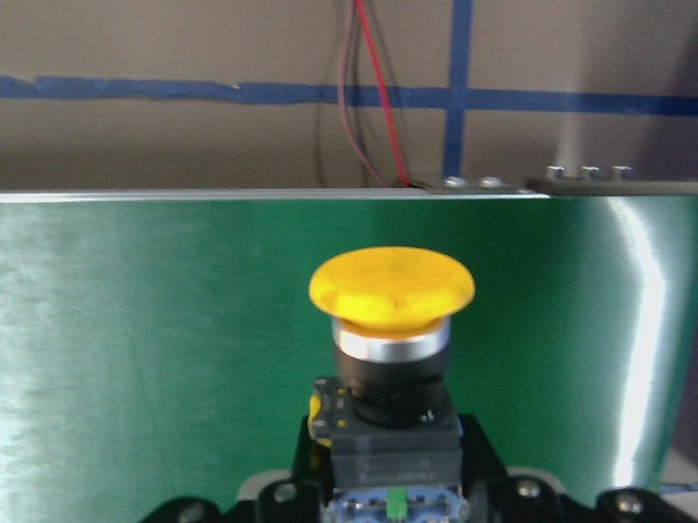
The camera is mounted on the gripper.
lens-to-point [47, 351] distance: 187mm
foreground pick, point [173, 332] vs point [552, 457]: Point [173, 332]
point [477, 505] z distance from camera: 127mm
range to point [394, 390]: 138mm
point [280, 385] distance to camera: 203mm
lens-to-point [76, 263] distance: 181mm
